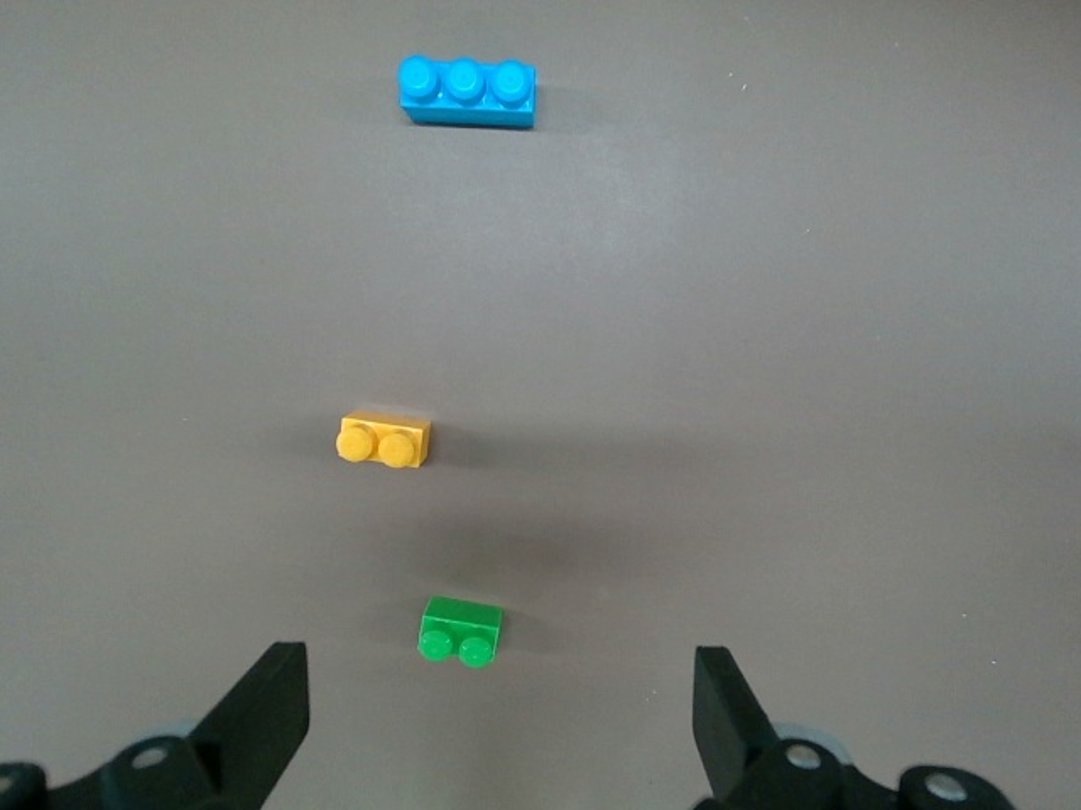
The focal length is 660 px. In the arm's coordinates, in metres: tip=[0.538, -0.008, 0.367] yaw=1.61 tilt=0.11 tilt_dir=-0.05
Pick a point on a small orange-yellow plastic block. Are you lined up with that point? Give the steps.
Small orange-yellow plastic block: pixel (389, 439)
Spot straight below the gripper: (537, 398)
Gap right in the image ≈ -0.110 m
Gap up in the image ≈ -0.020 m
Image right, in the arm's axes = (cos(yaw), sin(yaw)) = (cos(1.61), sin(1.61)) = (-0.039, 0.999)
Image up, in the arm's axes = (-sin(yaw), cos(yaw)) = (-0.999, -0.039)
Move = gap right × image right + gap up × image up = -0.110 × (-0.039, 0.999) + (-0.020) × (-0.999, -0.039) = (0.024, -0.109) m
New position = tip + move = (0.538, -0.008) + (0.024, -0.109) = (0.562, -0.117) m
Length of the move = √(0.024² + (-0.109)²) = 0.112 m
Lined up (within 0.02 m)? 0.112 ≥ 0.02, so no
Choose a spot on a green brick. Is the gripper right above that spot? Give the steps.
Green brick: pixel (460, 628)
Spot straight below the gripper: (537, 398)
Gap right in the image ≈ -0.066 m
Gap up in the image ≈ -0.179 m
Image right, in the arm's axes = (cos(yaw), sin(yaw)) = (cos(1.61), sin(1.61)) = (-0.039, 0.999)
Image up, in the arm's axes = (-sin(yaw), cos(yaw)) = (-0.999, -0.039)
Move = gap right × image right + gap up × image up = -0.066 × (-0.039, 0.999) + (-0.179) × (-0.999, -0.039) = (0.181, -0.059) m
New position = tip + move = (0.538, -0.008) + (0.181, -0.059) = (0.719, -0.067) m
Length of the move = √(0.181² + (-0.059)²) = 0.190 m
Lined up (within 0.02 m)? 0.190 ≥ 0.02, so no
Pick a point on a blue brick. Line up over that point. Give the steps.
Blue brick: pixel (463, 91)
Spot straight below the gripper: (537, 398)
Gap right in the image ≈ -0.044 m
Gap up in the image ≈ 0.222 m
Image right, in the arm's axes = (cos(yaw), sin(yaw)) = (cos(1.61), sin(1.61)) = (-0.039, 0.999)
Image up, in the arm's axes = (-sin(yaw), cos(yaw)) = (-0.999, -0.039)
Move = gap right × image right + gap up × image up = -0.044 × (-0.039, 0.999) + 0.222 × (-0.999, -0.039) = (-0.220, -0.053) m
New position = tip + move = (0.538, -0.008) + (-0.220, -0.053) = (0.318, -0.061) m
Length of the move = √((-0.220)² + (-0.053)²) = 0.226 m
Lined up before the move (within 0.02 m)? 0.226 ≥ 0.02, so no
